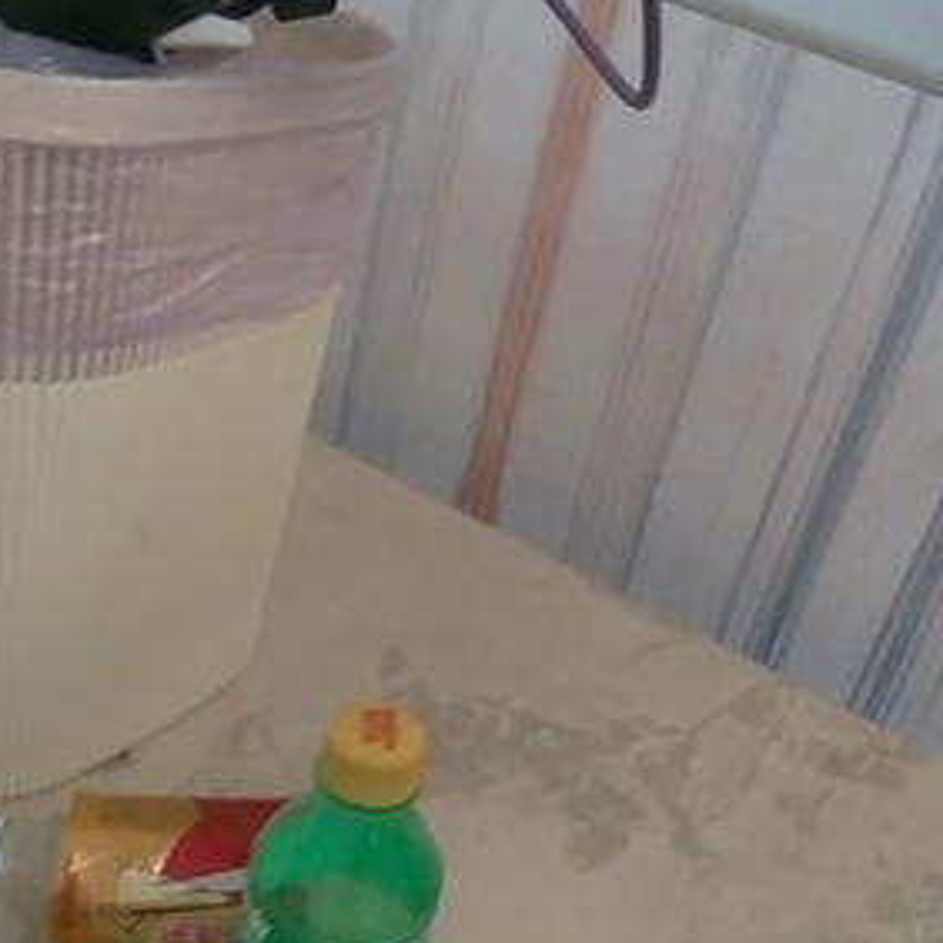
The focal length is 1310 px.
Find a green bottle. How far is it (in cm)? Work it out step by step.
Position in the image: (349, 867)
Edges: (251, 879), (425, 937)
Apparent size = √((425 - 251)² + (937 - 879)²) = 183 px
Real size ≈ 5.7 cm
Depth = focal length × real size / apparent size = 1310 × 5.7 / 183 = 40.8 cm
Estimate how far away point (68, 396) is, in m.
0.44
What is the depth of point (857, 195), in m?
0.71
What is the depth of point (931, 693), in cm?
79.4
